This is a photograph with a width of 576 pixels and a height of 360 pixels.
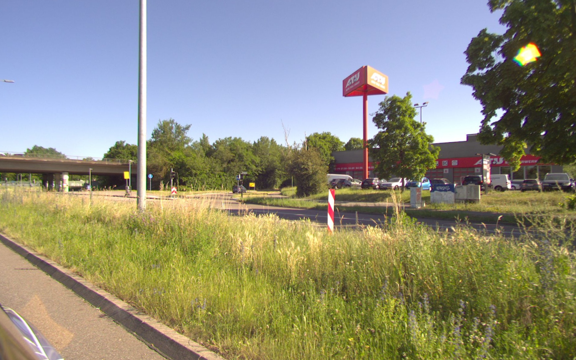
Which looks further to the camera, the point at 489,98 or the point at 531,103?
the point at 531,103

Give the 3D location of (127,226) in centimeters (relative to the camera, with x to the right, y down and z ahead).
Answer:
(-388, 110, 744)

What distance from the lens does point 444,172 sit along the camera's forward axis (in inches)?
2036

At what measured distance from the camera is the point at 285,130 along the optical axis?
46912 millimetres

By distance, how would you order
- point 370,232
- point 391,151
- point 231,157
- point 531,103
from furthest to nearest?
point 231,157
point 391,151
point 531,103
point 370,232

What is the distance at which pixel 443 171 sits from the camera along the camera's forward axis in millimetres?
60276

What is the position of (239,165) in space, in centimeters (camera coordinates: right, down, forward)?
(-1238, -360, 7820)

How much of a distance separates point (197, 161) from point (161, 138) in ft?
34.3

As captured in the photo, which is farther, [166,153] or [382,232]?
[166,153]

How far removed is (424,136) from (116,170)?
68313mm

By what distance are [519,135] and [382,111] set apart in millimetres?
12075

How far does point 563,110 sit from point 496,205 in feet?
23.9

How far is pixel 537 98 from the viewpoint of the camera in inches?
695

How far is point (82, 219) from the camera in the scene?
29.6 feet

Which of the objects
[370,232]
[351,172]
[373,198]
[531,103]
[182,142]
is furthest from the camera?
[182,142]

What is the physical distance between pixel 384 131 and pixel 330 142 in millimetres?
47894

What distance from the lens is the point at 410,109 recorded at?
29.6 m

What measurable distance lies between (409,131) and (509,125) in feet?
26.6

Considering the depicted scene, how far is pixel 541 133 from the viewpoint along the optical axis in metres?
18.2

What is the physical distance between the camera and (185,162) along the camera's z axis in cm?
7076

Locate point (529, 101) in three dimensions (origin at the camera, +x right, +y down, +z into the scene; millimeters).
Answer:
(14725, -4652, 19406)

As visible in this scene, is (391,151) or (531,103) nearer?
(531,103)

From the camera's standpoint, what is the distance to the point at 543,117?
686 inches
